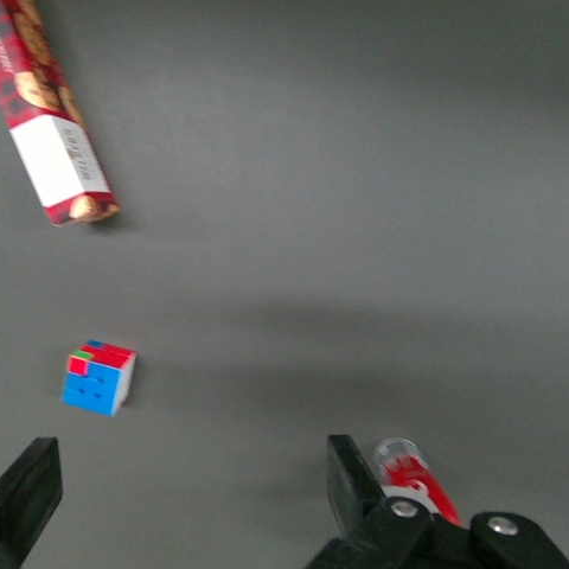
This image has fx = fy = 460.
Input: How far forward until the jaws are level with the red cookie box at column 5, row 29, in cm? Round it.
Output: In the gripper's forward direction, the gap from the tips to the red cookie box at column 5, row 29 measures 28 centimetres.
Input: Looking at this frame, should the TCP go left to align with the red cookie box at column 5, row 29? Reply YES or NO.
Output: YES.
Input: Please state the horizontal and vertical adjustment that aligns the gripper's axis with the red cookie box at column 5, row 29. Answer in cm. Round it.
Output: Aligning the claw with the red cookie box at column 5, row 29 in the gripper's own frame takes 18 centimetres to the left and 24 centimetres up.
